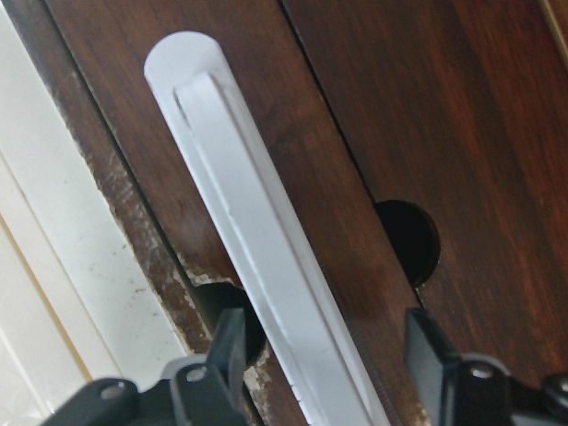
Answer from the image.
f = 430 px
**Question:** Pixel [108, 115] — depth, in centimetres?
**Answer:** About 16.2 cm from the camera.

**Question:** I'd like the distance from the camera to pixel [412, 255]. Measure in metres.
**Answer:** 0.176 m from the camera.

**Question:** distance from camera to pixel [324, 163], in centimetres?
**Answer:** Approximately 17.1 cm.

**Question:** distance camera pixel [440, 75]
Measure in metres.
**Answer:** 0.172 m.

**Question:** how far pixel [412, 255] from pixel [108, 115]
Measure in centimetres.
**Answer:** Just about 13.0 cm.

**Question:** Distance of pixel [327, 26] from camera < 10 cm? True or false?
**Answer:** false

